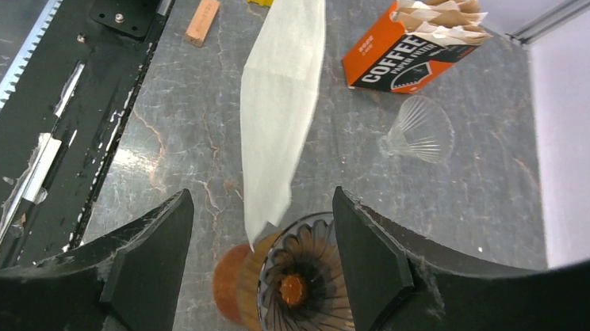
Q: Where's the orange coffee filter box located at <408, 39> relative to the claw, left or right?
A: Going by the photo, right.
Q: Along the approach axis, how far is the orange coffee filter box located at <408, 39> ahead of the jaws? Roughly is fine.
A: About 30 cm, forward only.
